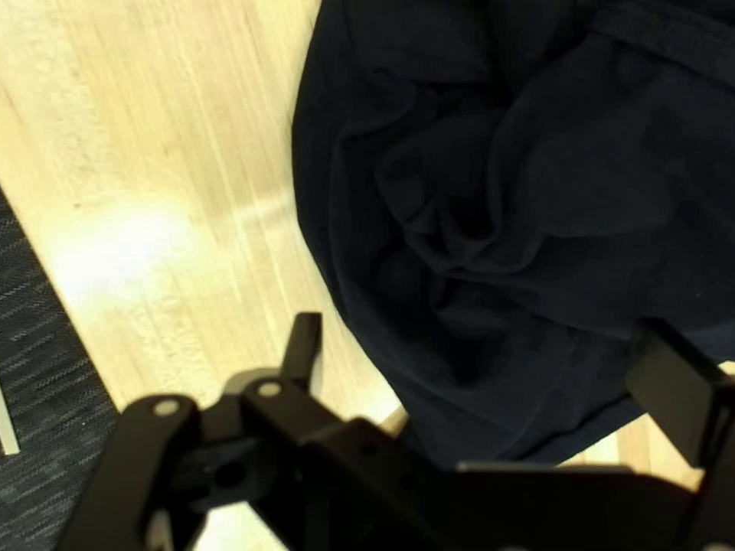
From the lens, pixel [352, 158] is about 0.255 m away.
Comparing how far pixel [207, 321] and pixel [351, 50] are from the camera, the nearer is pixel [351, 50].
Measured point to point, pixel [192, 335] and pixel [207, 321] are 0.011 m apart.
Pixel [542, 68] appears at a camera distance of 0.235 m.
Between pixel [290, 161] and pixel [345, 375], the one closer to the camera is pixel [290, 161].
